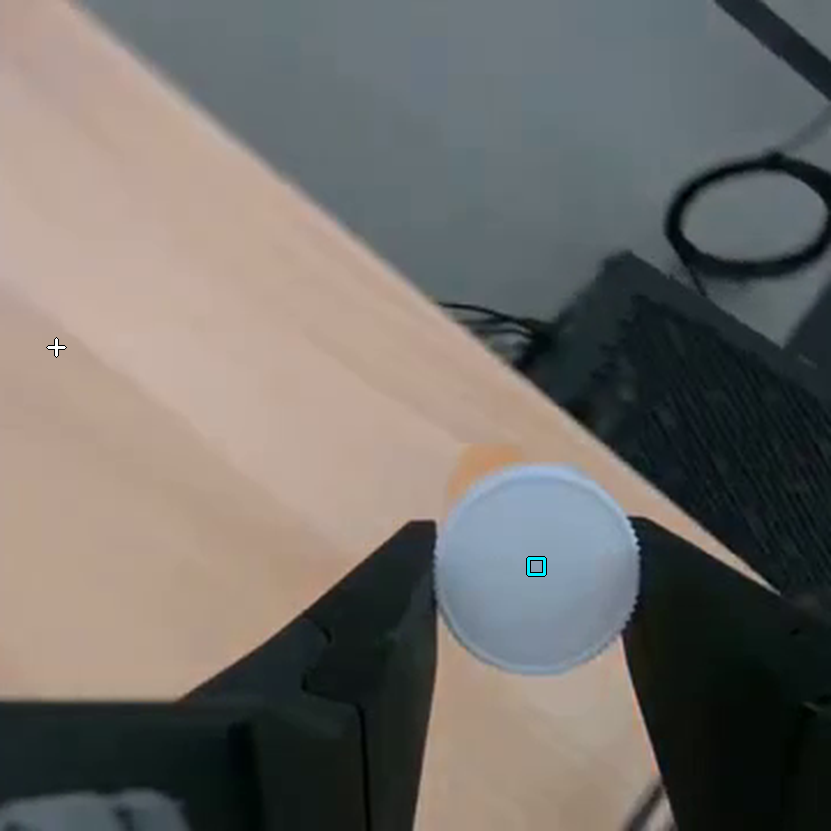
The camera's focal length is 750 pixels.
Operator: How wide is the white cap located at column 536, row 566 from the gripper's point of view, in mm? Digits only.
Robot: 25
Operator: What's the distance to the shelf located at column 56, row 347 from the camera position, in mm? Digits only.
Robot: 251
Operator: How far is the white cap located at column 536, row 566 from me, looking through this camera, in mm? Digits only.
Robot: 92
